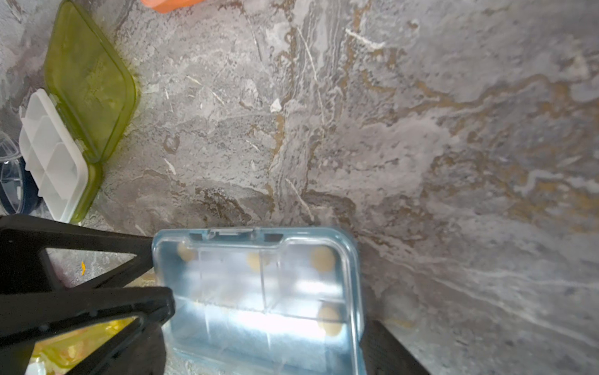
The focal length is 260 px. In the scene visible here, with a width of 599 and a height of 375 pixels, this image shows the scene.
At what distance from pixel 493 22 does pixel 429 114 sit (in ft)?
0.103

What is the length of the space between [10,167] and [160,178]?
18.8cm

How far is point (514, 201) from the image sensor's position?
0.327ft

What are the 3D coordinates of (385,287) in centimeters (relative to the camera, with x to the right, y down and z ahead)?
(3.6, 4.1, 11.8)

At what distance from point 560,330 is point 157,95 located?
0.212 m

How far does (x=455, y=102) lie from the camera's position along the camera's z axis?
0.338 feet

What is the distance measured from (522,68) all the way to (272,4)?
0.101 metres

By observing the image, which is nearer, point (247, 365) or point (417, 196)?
point (417, 196)

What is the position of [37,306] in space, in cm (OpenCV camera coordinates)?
(-9.4, 4.0, 8.2)

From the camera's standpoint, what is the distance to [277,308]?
0.416ft

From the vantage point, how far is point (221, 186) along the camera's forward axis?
145mm

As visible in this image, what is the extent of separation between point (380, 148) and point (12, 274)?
19.0 cm

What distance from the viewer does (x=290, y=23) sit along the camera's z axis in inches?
4.80

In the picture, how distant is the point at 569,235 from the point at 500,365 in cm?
5.0

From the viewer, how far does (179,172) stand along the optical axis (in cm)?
15.7

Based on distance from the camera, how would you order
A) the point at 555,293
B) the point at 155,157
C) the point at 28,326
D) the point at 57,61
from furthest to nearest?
1. the point at 57,61
2. the point at 155,157
3. the point at 555,293
4. the point at 28,326

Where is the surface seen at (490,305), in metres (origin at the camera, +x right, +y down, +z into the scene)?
(0.069, 0.040, 0.105)

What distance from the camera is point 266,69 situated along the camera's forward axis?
0.128m

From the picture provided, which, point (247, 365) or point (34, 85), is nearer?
point (247, 365)

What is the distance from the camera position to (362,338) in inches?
4.02

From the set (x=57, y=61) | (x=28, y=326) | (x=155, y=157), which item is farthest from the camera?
(x=57, y=61)

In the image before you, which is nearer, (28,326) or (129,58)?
(28,326)

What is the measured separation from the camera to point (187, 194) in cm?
15.6
